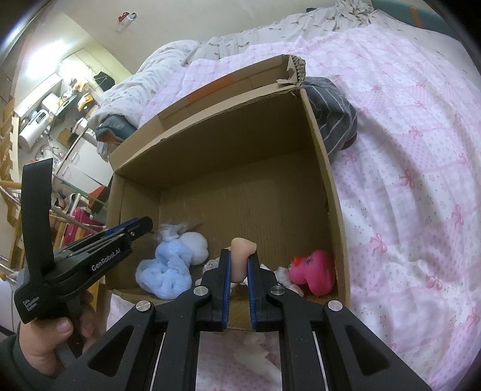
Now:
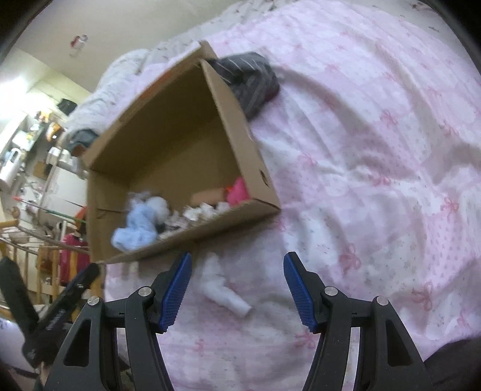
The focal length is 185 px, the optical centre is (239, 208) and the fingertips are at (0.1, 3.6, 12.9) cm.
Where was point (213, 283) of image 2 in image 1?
[256, 357]
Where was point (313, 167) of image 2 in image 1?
[381, 253]
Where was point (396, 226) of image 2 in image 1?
[432, 332]
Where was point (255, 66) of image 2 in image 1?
[343, 107]
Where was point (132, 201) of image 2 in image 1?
[165, 232]
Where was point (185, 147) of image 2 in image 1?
[240, 179]
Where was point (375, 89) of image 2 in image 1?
[452, 175]
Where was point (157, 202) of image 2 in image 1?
[195, 241]
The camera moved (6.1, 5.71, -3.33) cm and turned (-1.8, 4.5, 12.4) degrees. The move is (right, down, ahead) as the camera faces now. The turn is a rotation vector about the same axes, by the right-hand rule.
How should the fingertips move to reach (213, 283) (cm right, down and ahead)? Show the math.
In image 1: (256, 357)
Lens distortion: too large to triangulate
Depth by eye ≈ 17.4 cm
Right of the camera ≈ -2.5 cm
Down from the camera ≈ 7.5 cm
From the fingertips = (right, down, depth) − fingertips = (-2.5, 7.5, 17.4) − (0.1, 3.6, 12.9) = (-2.6, 3.9, 4.5) cm
Is that point where the fingertips would close? no
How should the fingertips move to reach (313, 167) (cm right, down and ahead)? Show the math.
In image 1: (381, 253)
Lens distortion: too large to triangulate
Depth by eye ≈ 19.6 cm
Right of the camera ≈ 8.5 cm
Down from the camera ≈ -4.8 cm
From the fingertips = (right, down, depth) − fingertips = (8.5, -4.8, 19.6) − (0.1, 3.6, 12.9) = (8.4, -8.4, 6.7) cm
Is that point where the fingertips would close? no
